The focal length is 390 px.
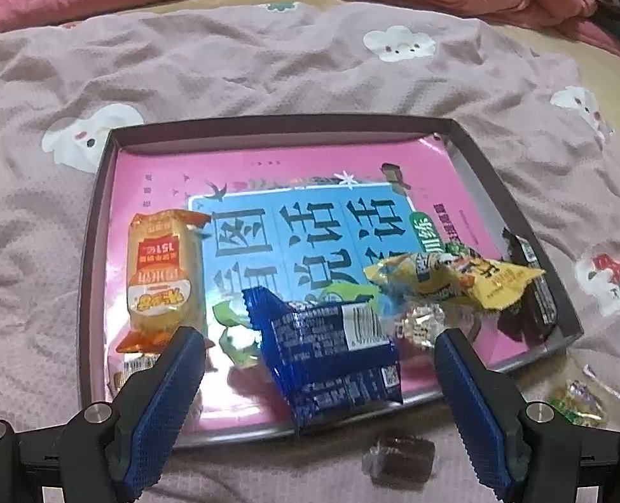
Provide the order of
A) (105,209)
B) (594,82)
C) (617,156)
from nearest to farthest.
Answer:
(105,209)
(617,156)
(594,82)

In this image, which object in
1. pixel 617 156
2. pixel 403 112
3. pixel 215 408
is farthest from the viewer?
pixel 617 156

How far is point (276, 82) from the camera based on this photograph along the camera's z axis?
1.165 feet

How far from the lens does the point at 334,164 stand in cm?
31.2

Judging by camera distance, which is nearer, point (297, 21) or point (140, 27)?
point (140, 27)

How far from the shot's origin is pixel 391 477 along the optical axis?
0.184 metres

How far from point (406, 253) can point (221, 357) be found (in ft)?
0.444

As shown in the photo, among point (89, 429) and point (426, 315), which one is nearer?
point (89, 429)

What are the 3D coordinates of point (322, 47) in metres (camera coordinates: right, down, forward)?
(0.012, -0.220, 0.383)

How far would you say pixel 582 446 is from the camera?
0.064 metres

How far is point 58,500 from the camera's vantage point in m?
0.135

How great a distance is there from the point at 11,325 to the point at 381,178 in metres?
0.296

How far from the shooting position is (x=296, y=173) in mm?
300

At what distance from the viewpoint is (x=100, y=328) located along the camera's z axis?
19.9cm

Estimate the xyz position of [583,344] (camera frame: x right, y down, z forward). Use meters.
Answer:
(0.201, 0.072, 0.233)

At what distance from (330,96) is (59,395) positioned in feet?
1.066

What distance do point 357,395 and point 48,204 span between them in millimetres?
236

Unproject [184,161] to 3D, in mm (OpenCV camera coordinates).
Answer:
(-98, -69, 288)

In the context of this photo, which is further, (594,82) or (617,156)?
(594,82)

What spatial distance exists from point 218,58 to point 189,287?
275 millimetres

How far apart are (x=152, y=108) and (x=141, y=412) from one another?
30.4 cm

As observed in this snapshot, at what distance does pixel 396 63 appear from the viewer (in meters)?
0.397

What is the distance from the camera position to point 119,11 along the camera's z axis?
1.542 feet
